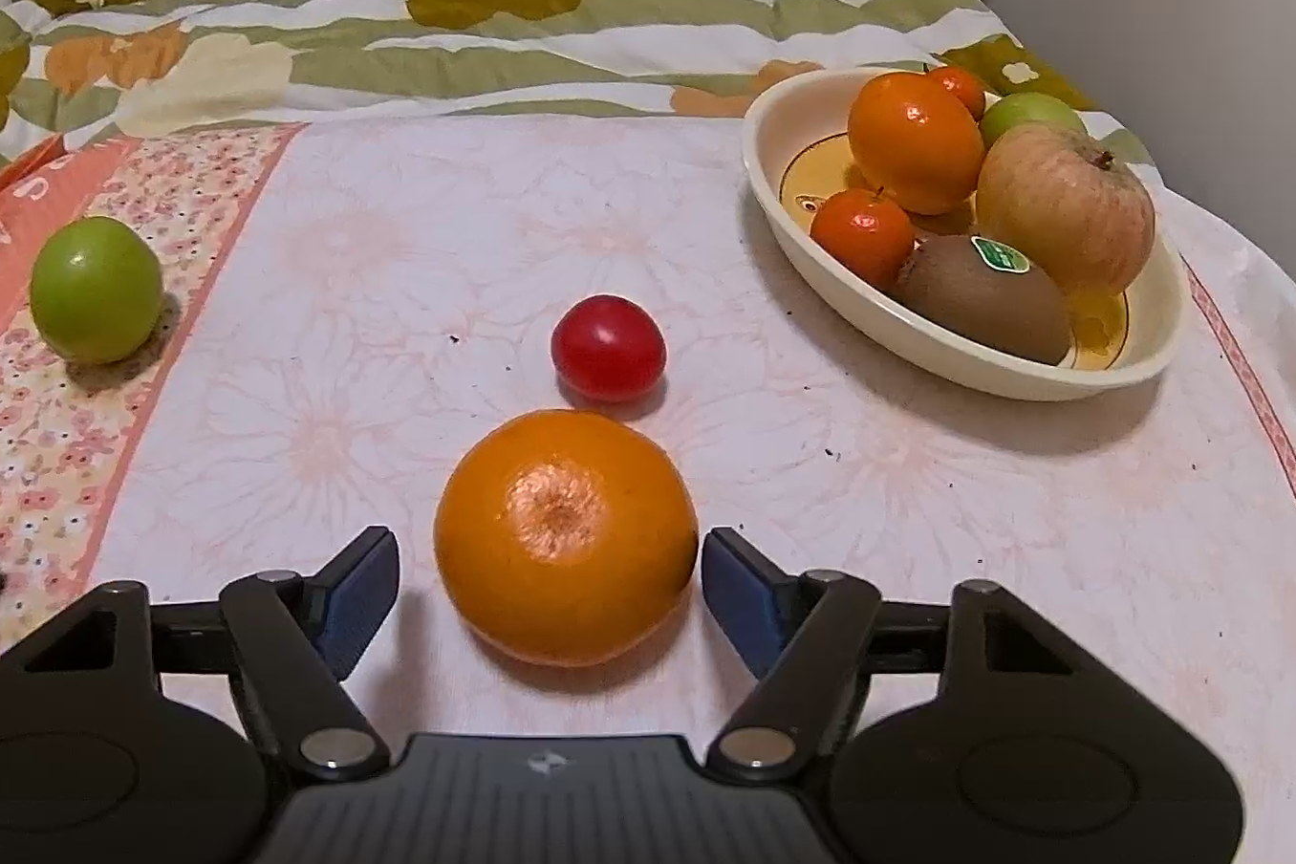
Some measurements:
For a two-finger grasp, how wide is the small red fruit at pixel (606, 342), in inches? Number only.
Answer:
1.3
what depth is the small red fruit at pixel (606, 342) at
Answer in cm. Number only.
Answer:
20.2
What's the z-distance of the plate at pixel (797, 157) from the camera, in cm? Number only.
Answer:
28.7
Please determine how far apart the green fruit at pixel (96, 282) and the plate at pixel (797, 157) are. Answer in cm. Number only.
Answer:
28.2
